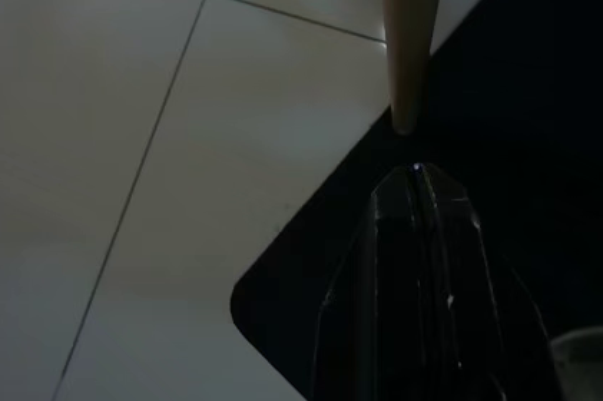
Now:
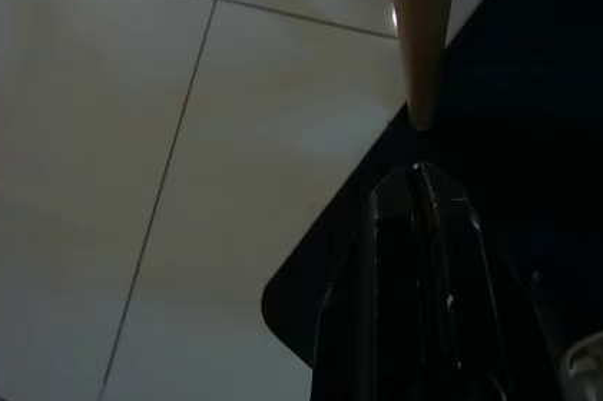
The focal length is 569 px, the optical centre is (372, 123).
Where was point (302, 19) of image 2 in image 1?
[292, 18]
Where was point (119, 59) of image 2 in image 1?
[104, 47]
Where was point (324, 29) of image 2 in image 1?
[312, 29]
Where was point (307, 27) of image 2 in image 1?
[295, 27]
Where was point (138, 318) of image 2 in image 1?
[103, 311]
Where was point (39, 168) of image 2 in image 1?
[14, 152]
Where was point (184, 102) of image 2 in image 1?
[166, 94]
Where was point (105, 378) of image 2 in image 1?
[64, 371]
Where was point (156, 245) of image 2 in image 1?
[128, 237]
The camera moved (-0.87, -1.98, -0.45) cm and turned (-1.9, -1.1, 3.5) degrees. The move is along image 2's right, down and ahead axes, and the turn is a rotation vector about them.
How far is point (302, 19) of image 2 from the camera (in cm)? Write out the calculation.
Match in image 1: (292, 18)
Lens distortion: small
Without the rotation = (292, 18) rotated by (1.9, 1.1, -3.5) degrees = (296, 3)
Disparity in y = 3 - 19 = -16 px
Pixels from centre = 3 - 123 = -120 px
Depth = (focal length · move down - pixels from centre · move ahead) / disparity = (569 · (-1.98) - (-120) · (-0.45)) / (-16) = (-1126.62 - 54) / (-16) = -1180.62 / (-16) = 73.8 cm
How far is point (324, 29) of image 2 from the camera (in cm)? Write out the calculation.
Match in image 1: (312, 29)
Lens distortion: small
Without the rotation = (312, 29) rotated by (1.9, 1.1, -3.5) degrees = (316, 13)
Disparity in y = 13 - 29 = -16 px
Pixels from centre = 13 - 123 = -110 px
Depth = (focal length · move down - pixels from centre · move ahead) / disparity = (569 · (-1.98) - (-110) · (-0.45)) / (-16) = (-1126.62 - 49.5) / (-16) = -1176.12 / (-16) = 73.5 cm
